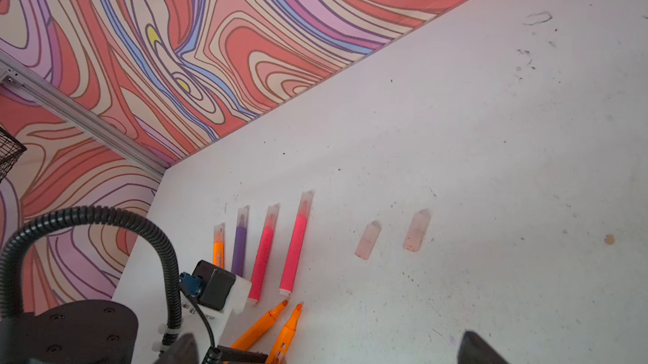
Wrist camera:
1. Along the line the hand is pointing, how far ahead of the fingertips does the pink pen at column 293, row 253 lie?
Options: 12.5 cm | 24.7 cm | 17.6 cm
24.7 cm
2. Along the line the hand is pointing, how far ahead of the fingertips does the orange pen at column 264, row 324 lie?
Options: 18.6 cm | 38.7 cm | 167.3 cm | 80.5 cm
18.6 cm
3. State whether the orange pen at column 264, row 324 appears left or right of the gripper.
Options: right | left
left
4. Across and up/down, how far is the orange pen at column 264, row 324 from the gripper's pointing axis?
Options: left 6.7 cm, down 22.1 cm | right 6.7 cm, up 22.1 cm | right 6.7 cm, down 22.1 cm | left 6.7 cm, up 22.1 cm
left 6.7 cm, down 22.1 cm
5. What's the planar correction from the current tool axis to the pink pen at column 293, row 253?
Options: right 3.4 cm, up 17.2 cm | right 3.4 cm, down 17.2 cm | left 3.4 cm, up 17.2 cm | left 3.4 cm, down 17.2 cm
left 3.4 cm, down 17.2 cm
